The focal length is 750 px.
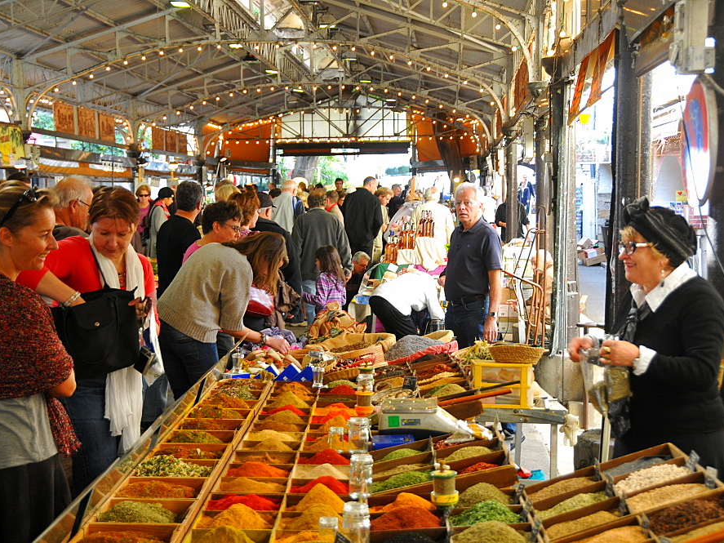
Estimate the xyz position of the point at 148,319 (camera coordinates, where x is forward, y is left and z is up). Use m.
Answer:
(3.30, 0.93, -0.21)

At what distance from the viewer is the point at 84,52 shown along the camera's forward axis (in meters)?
14.9

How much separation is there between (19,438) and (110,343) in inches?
21.0

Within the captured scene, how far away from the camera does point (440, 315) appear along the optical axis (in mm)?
6977

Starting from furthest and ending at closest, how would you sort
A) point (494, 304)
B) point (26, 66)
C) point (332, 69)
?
point (332, 69)
point (26, 66)
point (494, 304)

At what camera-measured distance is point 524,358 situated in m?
3.50

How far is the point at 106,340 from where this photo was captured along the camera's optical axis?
9.29 feet

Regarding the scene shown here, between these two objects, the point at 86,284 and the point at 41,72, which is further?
the point at 41,72

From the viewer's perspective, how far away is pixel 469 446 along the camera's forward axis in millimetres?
2717

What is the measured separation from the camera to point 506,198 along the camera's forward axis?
14.9m

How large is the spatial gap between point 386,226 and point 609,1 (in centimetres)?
668

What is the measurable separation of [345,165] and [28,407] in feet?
92.7

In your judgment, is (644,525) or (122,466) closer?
(644,525)

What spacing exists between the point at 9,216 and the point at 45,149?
15580 mm

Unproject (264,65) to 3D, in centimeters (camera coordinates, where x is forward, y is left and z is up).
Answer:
(2039, 265, 557)

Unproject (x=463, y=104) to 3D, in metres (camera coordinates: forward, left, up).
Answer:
(19.56, -2.62, 4.33)

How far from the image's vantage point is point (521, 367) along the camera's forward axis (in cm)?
345

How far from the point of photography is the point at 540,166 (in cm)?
877

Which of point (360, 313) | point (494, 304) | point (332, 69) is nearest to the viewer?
point (494, 304)

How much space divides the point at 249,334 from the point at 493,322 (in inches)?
70.6

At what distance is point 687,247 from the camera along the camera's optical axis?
2.53 m

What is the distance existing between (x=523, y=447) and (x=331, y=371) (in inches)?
73.5

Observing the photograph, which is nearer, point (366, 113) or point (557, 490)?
point (557, 490)
